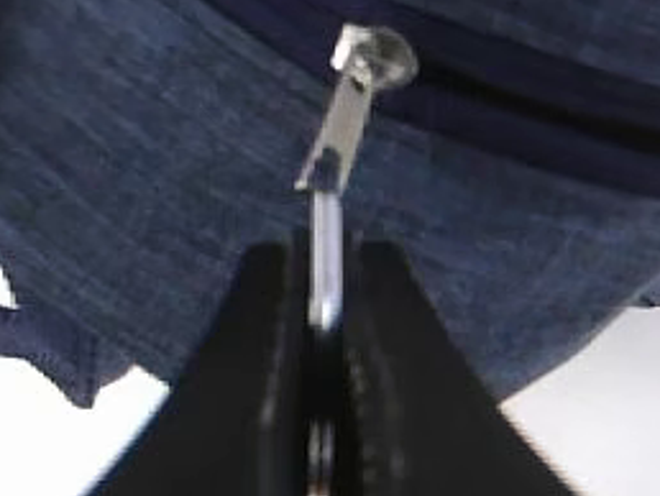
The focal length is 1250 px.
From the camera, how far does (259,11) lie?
0.15 m

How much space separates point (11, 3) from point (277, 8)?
0.04 meters

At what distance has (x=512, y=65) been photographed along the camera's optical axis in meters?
0.15

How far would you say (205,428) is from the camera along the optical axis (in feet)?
0.28

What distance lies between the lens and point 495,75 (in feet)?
0.50

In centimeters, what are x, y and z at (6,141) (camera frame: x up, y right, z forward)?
(1.4, -4.4, 17.0)

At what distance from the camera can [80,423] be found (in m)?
0.37

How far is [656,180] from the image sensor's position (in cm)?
16.4

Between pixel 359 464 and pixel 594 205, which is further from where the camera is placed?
pixel 594 205

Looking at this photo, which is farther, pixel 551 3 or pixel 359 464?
pixel 551 3

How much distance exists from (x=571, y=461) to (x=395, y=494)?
0.25 metres

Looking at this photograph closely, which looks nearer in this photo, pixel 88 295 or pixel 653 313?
pixel 88 295

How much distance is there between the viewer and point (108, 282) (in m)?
0.17

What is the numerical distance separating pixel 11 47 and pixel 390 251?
7.4 centimetres

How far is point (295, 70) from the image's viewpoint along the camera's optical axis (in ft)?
0.50

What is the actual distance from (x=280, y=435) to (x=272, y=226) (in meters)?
0.07

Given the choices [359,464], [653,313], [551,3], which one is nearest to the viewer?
[359,464]

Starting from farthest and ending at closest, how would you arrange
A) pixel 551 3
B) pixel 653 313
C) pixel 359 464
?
pixel 653 313, pixel 551 3, pixel 359 464

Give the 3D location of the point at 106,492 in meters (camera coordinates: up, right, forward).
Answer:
(-0.015, -0.014, 0.080)

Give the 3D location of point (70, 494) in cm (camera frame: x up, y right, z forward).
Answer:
(-6.9, -7.4, 37.4)

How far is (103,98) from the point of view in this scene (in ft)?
0.53

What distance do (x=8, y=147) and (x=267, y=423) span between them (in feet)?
0.31
